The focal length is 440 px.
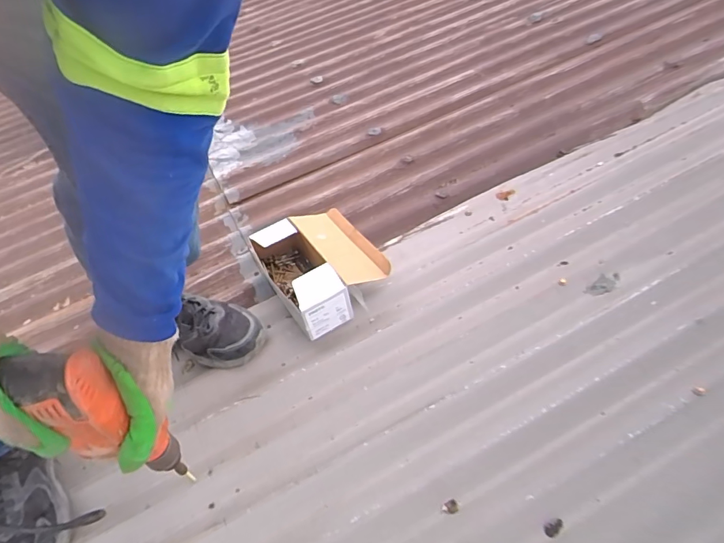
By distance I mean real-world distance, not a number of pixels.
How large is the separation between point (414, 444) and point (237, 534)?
255 mm

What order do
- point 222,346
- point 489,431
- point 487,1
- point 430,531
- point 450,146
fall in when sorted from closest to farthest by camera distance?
1. point 430,531
2. point 489,431
3. point 222,346
4. point 450,146
5. point 487,1

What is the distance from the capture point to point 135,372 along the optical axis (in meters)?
0.385

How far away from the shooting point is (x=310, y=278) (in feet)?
2.261

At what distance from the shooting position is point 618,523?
537 millimetres

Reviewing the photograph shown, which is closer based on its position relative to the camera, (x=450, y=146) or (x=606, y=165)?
(x=606, y=165)

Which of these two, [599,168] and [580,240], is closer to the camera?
[580,240]

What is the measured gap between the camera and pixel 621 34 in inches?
51.19

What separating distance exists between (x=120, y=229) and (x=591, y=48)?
4.691 feet

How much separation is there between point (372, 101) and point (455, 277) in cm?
74.0

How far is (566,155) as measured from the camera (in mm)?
1021

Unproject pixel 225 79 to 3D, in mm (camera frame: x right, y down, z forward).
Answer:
(-85, -118, 263)

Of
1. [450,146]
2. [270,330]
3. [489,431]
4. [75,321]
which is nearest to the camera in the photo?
[489,431]

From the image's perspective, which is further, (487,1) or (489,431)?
(487,1)

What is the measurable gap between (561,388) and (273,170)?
81.3cm

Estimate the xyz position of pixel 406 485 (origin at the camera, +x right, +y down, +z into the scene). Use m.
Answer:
(0.055, 0.275, 0.570)

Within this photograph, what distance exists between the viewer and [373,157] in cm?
108.7

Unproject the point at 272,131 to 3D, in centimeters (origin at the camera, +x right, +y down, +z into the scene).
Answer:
(-25.5, -39.6, 122.2)

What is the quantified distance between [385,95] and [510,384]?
3.245ft

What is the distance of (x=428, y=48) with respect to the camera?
1486 mm

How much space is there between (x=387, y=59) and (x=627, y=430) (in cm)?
130.0

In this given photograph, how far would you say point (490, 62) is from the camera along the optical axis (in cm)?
144.3

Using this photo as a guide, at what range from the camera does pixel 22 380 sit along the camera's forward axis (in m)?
0.340
